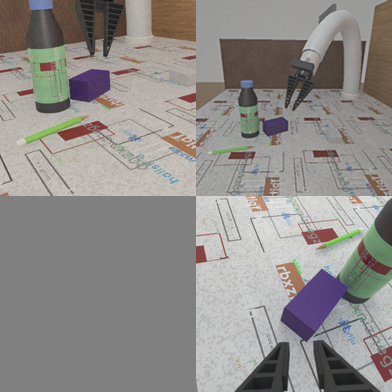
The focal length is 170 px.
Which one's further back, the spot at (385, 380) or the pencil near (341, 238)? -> the pencil near (341, 238)
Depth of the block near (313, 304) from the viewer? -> 160 mm
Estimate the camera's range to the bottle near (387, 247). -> 136 mm
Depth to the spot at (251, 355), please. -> 160 mm
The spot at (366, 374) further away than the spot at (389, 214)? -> yes
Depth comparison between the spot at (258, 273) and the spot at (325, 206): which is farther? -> the spot at (325, 206)
